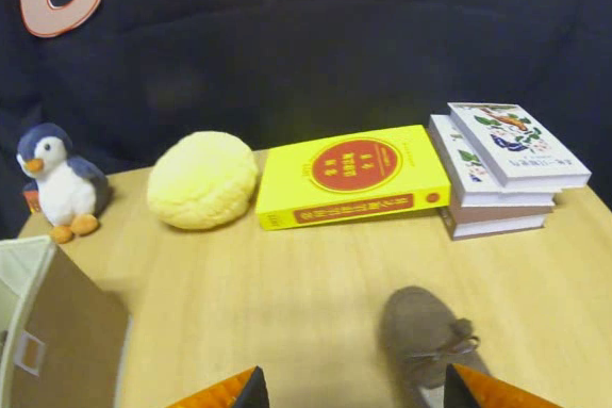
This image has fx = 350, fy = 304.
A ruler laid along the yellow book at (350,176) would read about 26.1 cm.
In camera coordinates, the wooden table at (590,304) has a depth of 37.1 cm.
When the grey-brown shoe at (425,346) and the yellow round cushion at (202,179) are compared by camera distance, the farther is the yellow round cushion.
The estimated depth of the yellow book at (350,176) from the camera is 48.2 cm.
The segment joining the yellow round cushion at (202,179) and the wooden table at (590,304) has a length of 53.9 cm.
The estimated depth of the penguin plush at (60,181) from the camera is 41.6 cm.
